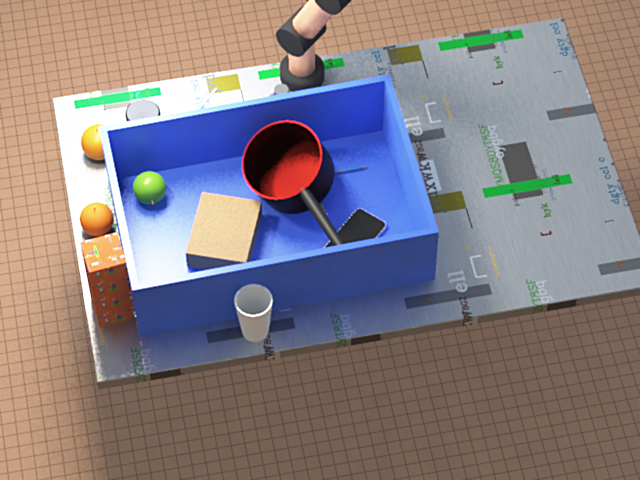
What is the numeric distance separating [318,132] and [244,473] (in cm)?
81.3

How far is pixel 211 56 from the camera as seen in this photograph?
5081mm

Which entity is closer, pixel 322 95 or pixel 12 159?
pixel 322 95

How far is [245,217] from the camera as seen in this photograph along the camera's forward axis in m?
3.99

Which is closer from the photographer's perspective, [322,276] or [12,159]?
[322,276]

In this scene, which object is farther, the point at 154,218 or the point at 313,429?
the point at 313,429

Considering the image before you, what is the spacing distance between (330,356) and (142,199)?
0.76m

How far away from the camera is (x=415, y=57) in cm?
428.5

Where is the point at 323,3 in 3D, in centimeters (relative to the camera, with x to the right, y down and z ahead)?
(0.7, -47.0, 392.8)

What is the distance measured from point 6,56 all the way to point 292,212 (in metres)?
1.36

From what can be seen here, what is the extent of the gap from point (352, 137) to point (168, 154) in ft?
1.29

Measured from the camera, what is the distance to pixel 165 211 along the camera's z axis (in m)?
4.06

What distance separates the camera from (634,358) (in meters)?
4.57

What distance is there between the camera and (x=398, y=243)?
382.3 cm

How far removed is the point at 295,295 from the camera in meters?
3.89

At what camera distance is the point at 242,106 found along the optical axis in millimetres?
3998

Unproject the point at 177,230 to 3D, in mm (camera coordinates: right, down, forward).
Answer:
(-290, -19, 4030)
